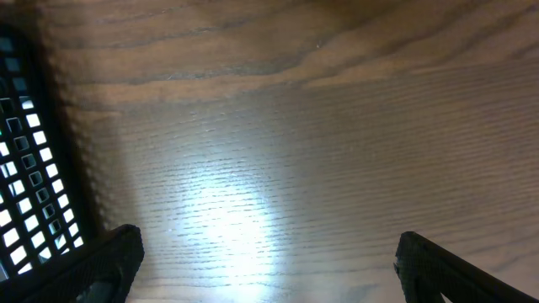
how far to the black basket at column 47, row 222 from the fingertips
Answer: Roughly 17.3 centimeters
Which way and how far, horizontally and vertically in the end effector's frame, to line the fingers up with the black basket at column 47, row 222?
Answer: 14.9 centimeters to the left, then 4.9 centimeters down
